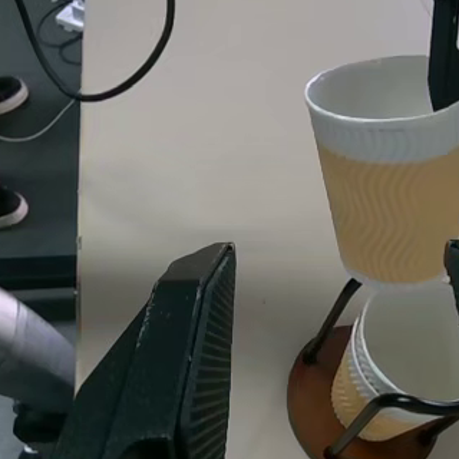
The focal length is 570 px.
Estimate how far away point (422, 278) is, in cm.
26.0
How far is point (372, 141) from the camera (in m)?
0.21
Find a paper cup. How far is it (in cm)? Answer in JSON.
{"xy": [392, 154], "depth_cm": 21.7}
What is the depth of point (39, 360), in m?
0.55
